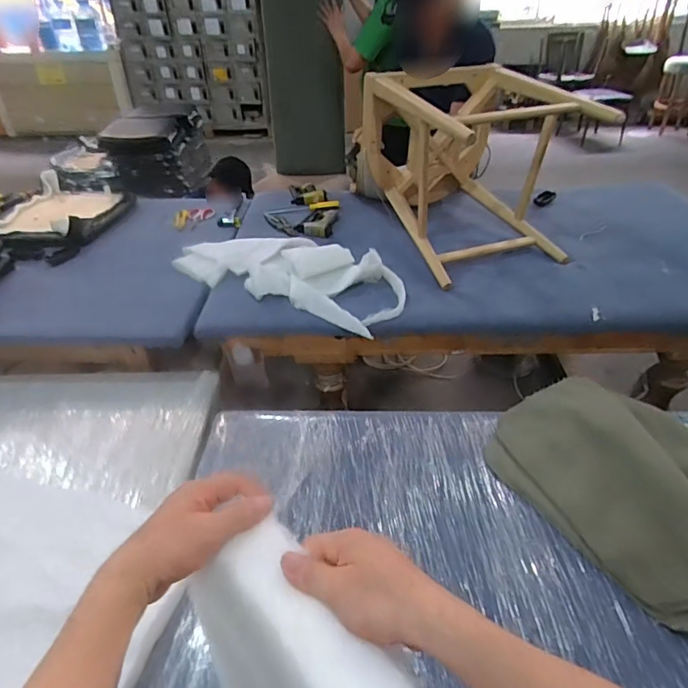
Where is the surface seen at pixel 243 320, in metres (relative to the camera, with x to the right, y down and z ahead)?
(-0.278, -0.064, 1.356)

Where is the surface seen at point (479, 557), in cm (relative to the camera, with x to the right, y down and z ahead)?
(24.4, 38.5, 88.7)

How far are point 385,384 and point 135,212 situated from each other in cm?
125.4

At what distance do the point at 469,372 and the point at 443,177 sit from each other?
0.85 metres

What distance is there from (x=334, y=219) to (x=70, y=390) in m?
0.99

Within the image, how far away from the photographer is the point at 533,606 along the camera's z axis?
32.27 inches

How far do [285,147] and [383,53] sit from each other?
0.78m

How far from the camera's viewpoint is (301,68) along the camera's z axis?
245.8 cm

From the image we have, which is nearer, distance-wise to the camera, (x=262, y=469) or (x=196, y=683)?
(x=196, y=683)

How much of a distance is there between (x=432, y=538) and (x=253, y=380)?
70.2cm

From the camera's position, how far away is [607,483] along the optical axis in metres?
0.95

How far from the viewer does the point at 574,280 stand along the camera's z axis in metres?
1.40

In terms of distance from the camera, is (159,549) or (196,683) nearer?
(159,549)

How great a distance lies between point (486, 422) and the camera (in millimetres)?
1148

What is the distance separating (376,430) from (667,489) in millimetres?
576

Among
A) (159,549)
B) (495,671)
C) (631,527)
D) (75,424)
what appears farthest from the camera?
(75,424)

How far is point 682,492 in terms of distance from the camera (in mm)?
905

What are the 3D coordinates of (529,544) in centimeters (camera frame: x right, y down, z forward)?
(34.1, 37.0, 90.6)

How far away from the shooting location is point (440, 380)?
2128mm

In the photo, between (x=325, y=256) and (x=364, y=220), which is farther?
(x=364, y=220)

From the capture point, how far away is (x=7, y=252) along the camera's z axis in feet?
5.33

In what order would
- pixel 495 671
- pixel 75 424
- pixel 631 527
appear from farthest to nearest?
pixel 75 424, pixel 631 527, pixel 495 671

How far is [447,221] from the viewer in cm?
184.1
